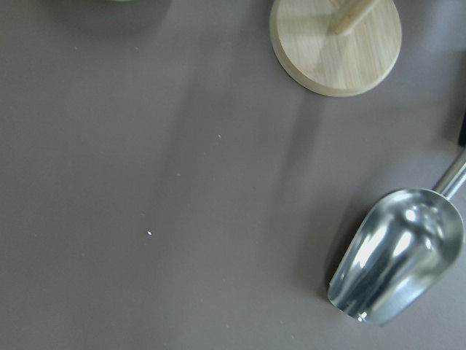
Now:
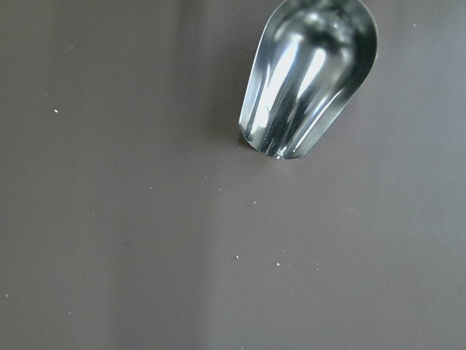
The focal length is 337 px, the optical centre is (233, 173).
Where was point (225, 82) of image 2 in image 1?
[314, 235]
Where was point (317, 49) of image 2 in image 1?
[407, 231]
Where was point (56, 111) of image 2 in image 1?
[150, 233]
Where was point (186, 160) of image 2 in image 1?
[267, 303]
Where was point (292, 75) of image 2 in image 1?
[381, 249]
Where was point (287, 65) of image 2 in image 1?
[379, 240]
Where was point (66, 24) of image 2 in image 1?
[177, 150]
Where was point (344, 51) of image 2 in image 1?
[428, 239]
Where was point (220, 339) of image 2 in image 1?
out of view
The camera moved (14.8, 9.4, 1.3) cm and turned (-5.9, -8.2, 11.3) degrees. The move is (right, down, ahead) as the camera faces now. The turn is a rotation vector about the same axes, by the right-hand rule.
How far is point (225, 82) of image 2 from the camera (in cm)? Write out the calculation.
Same point in image 1: (314, 235)
Lens distortion: small
Without the rotation = (314, 235) rotated by (5.9, 8.2, -11.3) degrees = (373, 179)
Parallax in x = 373 - 225 = 148 px
Pixels from centre = 373 - 233 = 140 px
Depth = (focal length · move right - pixels from centre · move ahead) / parallax = (337 · 14.8 - 140 · 1.3) / 148 = (4987.6 - 182) / 148 = 4805.6 / 148 = 32.5 cm
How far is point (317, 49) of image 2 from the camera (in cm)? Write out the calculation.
Same point in image 1: (407, 231)
Lens distortion: small
Without the rotation = (407, 231) rotated by (5.9, 8.2, -11.3) degrees = (477, 157)
Parallax in x = 477 - 317 = 160 px
Pixels from centre = 477 - 233 = 244 px
Depth = (focal length · move right - pixels from centre · move ahead) / parallax = (337 · 14.8 - 244 · 1.3) / 160 = (4987.6 - 317.2) / 160 = 4670.4 / 160 = 29.2 cm
